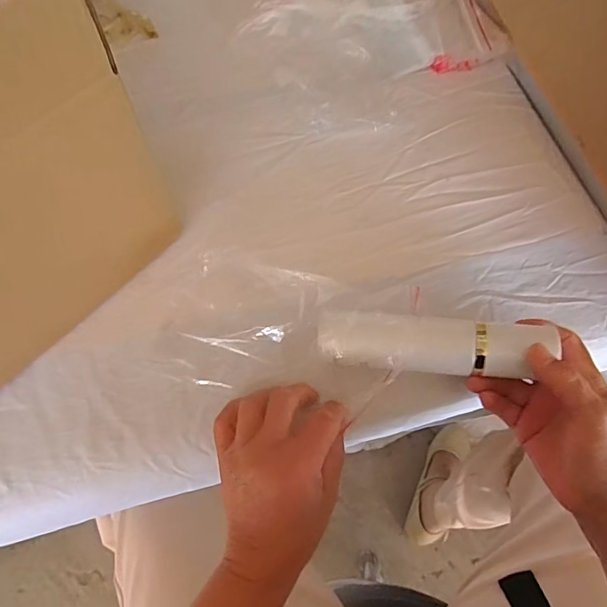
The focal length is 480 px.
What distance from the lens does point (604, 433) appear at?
0.285 metres

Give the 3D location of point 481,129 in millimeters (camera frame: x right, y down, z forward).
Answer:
(182, -178, 478)

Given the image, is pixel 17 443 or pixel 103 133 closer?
pixel 103 133

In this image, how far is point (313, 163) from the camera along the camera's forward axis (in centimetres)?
45.6

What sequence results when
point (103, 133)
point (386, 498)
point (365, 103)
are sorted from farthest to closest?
point (386, 498) > point (365, 103) > point (103, 133)

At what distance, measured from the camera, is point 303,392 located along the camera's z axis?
337mm

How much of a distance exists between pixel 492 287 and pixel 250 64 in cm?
34.1

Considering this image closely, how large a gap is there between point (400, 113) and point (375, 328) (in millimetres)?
261

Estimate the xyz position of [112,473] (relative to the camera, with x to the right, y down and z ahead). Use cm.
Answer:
(-13.6, 12.2, 35.0)

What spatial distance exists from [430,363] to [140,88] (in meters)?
0.393

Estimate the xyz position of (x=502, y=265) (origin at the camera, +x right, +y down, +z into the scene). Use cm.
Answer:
(17.7, -3.4, 41.2)

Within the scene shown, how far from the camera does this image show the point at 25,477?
1.135 feet

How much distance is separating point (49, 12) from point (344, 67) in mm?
343

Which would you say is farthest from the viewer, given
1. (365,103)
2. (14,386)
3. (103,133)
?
(365,103)

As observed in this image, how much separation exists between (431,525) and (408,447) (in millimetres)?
166

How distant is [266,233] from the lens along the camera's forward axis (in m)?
0.429

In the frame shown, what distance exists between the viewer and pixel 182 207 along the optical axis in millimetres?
432

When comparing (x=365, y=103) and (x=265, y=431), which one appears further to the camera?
(x=365, y=103)

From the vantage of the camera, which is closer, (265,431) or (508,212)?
(265,431)

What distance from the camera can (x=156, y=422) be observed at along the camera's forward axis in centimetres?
35.7

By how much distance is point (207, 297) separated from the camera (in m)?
0.384

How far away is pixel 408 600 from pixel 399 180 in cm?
42.6

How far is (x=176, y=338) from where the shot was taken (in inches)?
14.86
